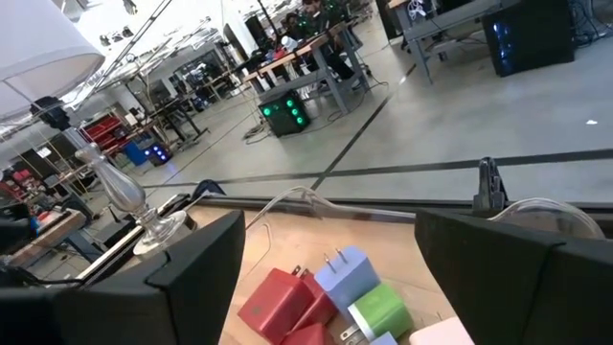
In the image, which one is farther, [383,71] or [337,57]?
[383,71]

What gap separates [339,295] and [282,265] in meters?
0.162

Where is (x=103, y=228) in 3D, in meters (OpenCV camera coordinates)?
(-1.749, 0.501, 2.679)

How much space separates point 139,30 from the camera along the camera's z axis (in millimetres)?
4569

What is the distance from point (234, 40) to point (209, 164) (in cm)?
176.8

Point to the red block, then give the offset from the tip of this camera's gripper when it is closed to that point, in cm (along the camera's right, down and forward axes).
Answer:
[283, 302], offset (-3.0, 9.6, 16.1)

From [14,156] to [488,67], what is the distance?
5.905m

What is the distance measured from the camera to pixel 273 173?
3.055 m

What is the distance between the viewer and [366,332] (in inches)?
9.12

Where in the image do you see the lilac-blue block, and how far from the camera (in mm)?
(341, 273), 259 mm

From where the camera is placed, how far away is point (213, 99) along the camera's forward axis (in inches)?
213.77

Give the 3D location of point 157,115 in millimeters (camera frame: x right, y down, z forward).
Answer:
(-2420, -905, 5070)

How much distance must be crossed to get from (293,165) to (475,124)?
158.4 cm

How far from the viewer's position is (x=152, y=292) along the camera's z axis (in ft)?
0.182

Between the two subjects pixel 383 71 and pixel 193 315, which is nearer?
pixel 193 315

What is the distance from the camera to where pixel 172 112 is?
5.294 meters

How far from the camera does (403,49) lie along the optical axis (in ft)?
14.386

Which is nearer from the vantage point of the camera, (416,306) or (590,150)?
(416,306)

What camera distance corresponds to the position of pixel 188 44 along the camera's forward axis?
4922 millimetres
